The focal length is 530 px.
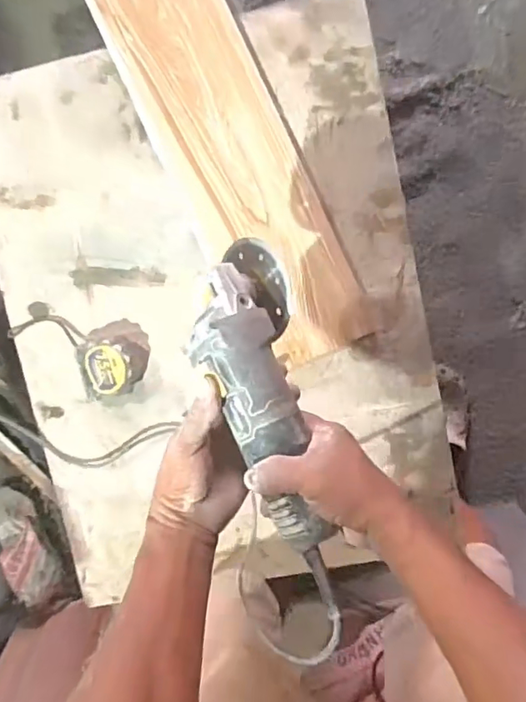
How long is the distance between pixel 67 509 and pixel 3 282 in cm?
36.0

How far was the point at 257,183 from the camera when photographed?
713mm

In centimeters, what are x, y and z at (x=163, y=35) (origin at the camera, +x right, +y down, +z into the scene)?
(-13.3, -42.2, 69.1)

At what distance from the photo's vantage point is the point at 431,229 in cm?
108.6

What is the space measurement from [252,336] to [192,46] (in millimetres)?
465

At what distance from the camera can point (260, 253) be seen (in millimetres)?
515

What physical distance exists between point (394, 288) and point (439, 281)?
41.5 centimetres

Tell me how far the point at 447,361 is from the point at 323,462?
778 mm

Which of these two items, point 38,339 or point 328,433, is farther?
point 38,339

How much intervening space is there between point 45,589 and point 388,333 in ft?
3.320

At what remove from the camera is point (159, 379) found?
2.610 ft

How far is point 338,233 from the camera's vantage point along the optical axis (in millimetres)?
721

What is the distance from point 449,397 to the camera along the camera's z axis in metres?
1.068

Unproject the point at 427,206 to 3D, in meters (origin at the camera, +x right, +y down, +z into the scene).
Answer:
(0.339, -0.299, 1.078)

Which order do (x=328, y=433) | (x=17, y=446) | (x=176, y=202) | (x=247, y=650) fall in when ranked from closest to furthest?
(x=328, y=433), (x=247, y=650), (x=176, y=202), (x=17, y=446)

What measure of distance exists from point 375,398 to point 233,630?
34.9 cm

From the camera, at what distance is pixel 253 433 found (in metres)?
0.452

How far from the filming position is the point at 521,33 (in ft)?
3.284

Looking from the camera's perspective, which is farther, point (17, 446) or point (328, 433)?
point (17, 446)

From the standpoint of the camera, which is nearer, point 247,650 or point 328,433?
point 328,433

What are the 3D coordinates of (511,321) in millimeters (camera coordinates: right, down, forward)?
(515, -62, 1092)

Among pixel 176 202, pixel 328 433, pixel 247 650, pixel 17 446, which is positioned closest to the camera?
pixel 328 433

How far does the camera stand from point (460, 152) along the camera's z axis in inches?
40.93
